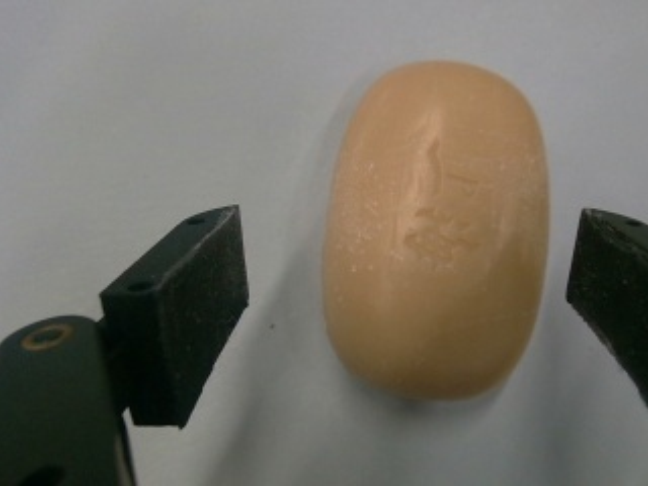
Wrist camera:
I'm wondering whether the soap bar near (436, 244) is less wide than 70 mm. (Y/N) Y
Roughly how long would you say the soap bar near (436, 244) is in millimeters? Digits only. 85
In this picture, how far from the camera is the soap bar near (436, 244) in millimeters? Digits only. 102
